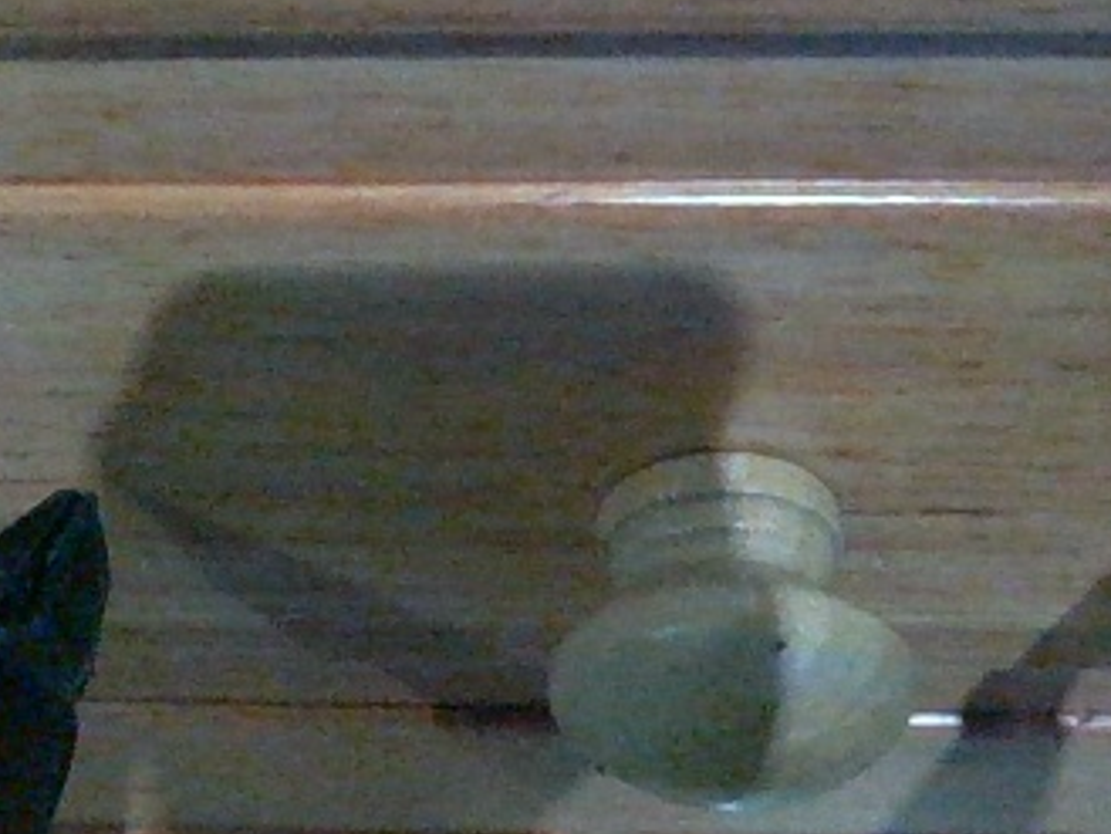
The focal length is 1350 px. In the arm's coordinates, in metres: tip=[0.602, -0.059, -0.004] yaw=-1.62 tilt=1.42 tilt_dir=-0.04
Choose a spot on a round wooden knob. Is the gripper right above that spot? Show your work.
Round wooden knob: pixel (731, 643)
Going straight down, the gripper lands at: (633, 552)
Error right in the picture ≈ 0.005 m
Error up in the picture ≈ -0.014 m
Picture right, in the arm's axes = (cos(yaw), sin(yaw)) = (cos(-1.62), sin(-1.62)) = (-0.049, -0.999)
Picture up, in the arm's axes = (-sin(yaw), cos(yaw)) = (0.999, -0.049)
Move = error right × picture right + error up × picture up = 0.005 × (-0.049, -0.999) + (-0.014) × (0.999, -0.049) = (-0.014, -0.004) m
New position = tip + move = (0.602, -0.059) + (-0.014, -0.004) = (0.588, -0.063) m
Length of the move = √((-0.014)² + (-0.004)²) = 0.015 m
Lined up (within 0.02 m)? 0.015 < 0.02, so yes
